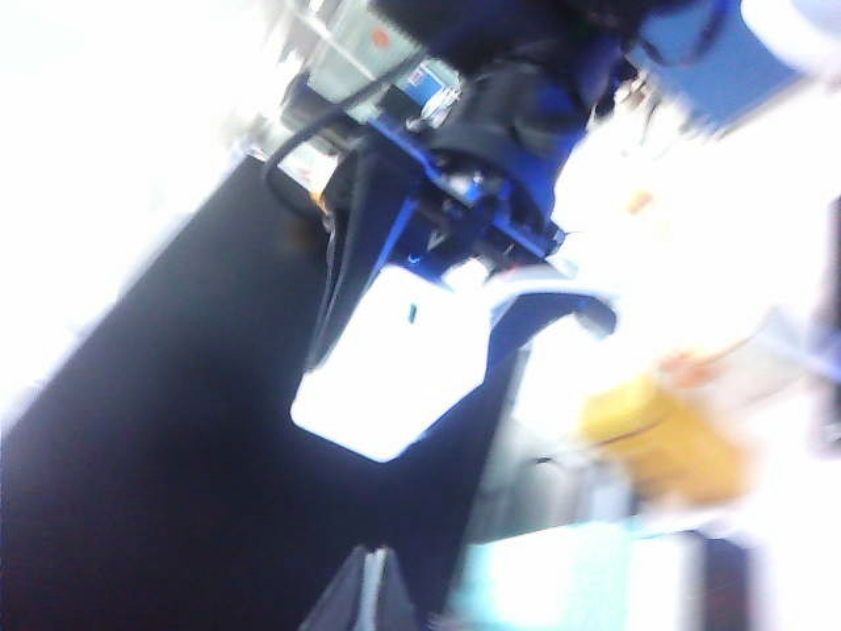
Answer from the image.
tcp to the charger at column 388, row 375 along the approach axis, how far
That'd be 103 mm.
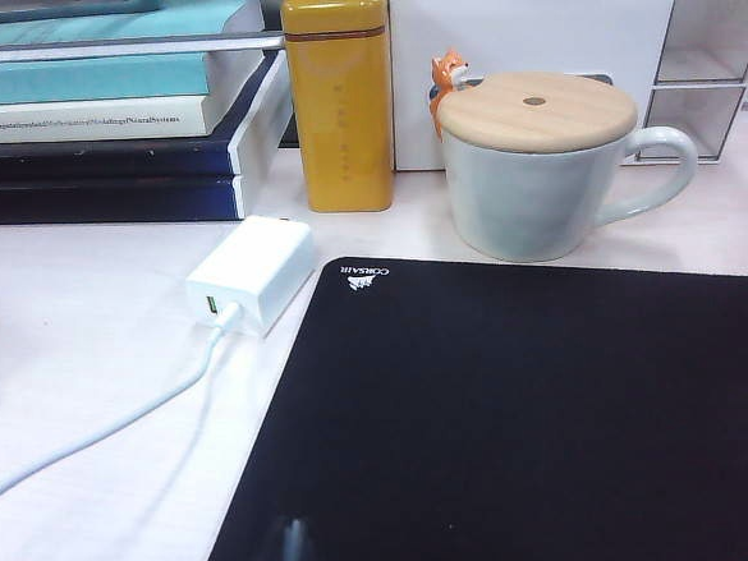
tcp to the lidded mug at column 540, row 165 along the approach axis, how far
That'd be 226 mm.
